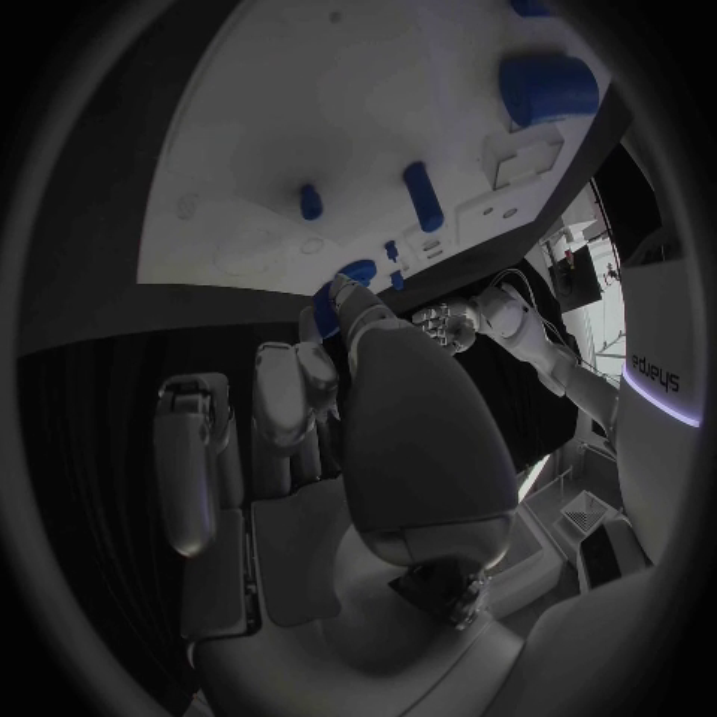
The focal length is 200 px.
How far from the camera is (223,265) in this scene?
0.488 feet

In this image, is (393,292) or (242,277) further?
(393,292)

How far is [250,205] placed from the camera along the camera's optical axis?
0.11 m

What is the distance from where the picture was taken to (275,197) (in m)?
0.10

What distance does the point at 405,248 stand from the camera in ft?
0.85

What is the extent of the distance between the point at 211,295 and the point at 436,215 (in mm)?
218

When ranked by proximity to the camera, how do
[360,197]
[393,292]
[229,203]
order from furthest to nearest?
[393,292] > [360,197] > [229,203]

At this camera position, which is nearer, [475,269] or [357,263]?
[357,263]

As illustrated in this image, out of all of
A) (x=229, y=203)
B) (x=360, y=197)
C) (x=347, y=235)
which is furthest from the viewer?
(x=347, y=235)

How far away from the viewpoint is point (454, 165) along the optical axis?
12.6cm

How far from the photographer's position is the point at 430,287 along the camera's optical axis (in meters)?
0.53

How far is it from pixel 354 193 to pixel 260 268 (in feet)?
0.37

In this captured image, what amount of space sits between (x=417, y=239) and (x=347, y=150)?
0.540ft

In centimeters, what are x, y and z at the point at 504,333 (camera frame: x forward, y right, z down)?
(38.3, 34.2, -4.3)

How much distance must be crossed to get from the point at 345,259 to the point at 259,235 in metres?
0.12

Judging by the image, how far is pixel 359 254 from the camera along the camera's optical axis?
0.24m

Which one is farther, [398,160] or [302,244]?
[302,244]

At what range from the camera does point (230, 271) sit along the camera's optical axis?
0.531 ft

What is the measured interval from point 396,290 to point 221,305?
0.37 metres

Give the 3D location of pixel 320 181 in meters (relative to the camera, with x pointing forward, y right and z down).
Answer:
(0.101, -0.020, -0.083)

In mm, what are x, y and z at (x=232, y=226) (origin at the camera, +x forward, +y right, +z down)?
(116, -86, -75)

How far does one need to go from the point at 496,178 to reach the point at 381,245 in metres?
0.14

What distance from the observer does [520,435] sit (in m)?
1.04
